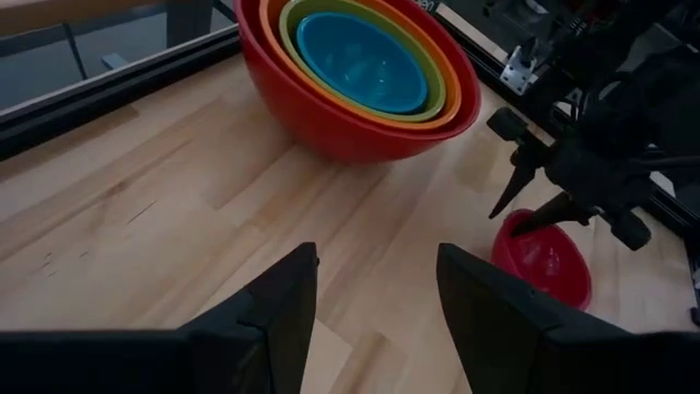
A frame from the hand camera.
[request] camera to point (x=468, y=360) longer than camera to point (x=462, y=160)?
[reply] no
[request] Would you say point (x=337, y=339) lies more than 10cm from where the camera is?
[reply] yes
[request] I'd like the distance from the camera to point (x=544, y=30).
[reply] Depth: 303.2cm.
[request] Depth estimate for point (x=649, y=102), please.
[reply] Depth: 27.1cm.
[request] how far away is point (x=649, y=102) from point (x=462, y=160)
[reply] Looks like 23.0cm.
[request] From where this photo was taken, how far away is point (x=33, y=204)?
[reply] The depth is 25.0cm.
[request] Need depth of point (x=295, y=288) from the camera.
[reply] The depth is 7.4cm.
